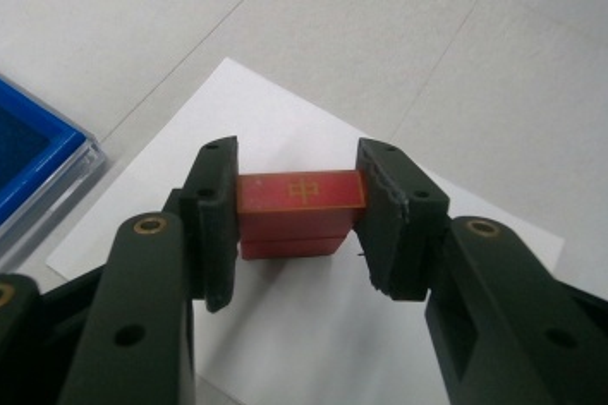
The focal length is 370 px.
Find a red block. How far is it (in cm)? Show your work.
Location: (299, 208)
Endpoints: (239, 217), (361, 211)
Size in the image = sqrt((361 - 239)^2 + (217 - 211)^2) = 122 px
True size ≈ 3.1 cm
Distance = focal length * true size / size in the image = 370 * 3.1 / 122 = 9.4 cm
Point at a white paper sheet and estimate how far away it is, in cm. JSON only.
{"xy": [310, 347], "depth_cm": 11.9}
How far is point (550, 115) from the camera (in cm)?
16.0
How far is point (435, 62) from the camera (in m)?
0.167
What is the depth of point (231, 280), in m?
0.089
